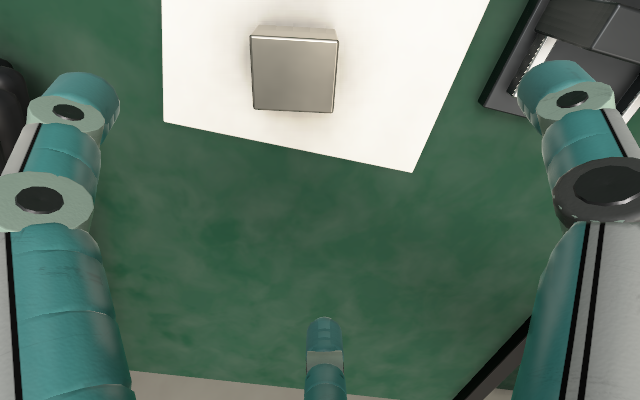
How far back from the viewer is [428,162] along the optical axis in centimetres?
31.7

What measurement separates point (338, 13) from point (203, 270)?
0.293 meters

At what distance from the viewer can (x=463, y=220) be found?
1.171 ft

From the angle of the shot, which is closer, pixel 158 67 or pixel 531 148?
pixel 158 67

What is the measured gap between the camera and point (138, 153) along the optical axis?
0.308 m

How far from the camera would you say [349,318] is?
44.5 cm

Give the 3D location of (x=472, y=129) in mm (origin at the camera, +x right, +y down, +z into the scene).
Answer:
(130, -60, 300)

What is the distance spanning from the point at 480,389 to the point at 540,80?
1.831 ft

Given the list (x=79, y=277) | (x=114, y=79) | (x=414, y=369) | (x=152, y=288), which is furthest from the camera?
(x=414, y=369)

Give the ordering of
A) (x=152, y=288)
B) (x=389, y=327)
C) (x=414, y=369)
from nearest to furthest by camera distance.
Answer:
1. (x=152, y=288)
2. (x=389, y=327)
3. (x=414, y=369)

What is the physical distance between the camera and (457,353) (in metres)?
0.495

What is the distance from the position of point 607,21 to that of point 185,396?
1885 millimetres

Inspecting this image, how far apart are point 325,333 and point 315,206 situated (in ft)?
0.601

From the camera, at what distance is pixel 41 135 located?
0.080 m

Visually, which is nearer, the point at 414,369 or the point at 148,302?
the point at 148,302

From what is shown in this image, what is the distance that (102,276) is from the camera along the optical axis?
0.065m

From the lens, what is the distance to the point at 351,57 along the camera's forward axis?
262 millimetres

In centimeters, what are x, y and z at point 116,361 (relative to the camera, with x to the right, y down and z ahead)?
(-3.2, 2.5, 5.5)

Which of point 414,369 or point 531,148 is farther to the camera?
point 414,369

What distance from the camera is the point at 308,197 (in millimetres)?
337

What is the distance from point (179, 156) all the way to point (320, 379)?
0.236 m

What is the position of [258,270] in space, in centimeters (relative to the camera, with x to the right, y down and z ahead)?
(-6.9, 7.9, 39.3)

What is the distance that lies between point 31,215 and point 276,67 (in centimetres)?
18.6
